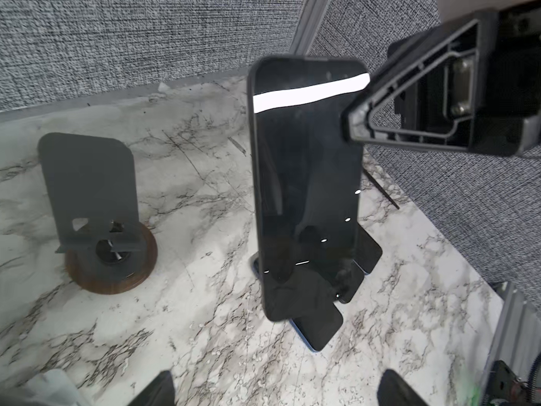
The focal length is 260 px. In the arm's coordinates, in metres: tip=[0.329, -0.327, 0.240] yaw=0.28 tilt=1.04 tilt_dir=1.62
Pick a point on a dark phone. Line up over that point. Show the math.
Dark phone: at (307, 163)
Where the gripper would land: (195, 398)
Offset right in the image ≈ 0.019 m
Offset up in the image ≈ 0.105 m
Image right, in the arm's axes = (cos(yaw), sin(yaw)) = (cos(0.28), sin(0.28)) = (0.961, 0.276)
Image up, in the arm's axes = (-sin(yaw), cos(yaw)) = (-0.276, 0.961)
Move = offset right · image right + offset up · image up = 0.019 · (0.961, 0.276) + 0.105 · (-0.276, 0.961) = (-0.011, 0.106) m
Target = tip + move = (0.329, -0.327) + (-0.011, 0.106) = (0.318, -0.221) m
Length of the move = √((-0.011)² + 0.106²) = 0.107 m
Lined up already (within 0.02 m)? 0.107 ≥ 0.02, so no
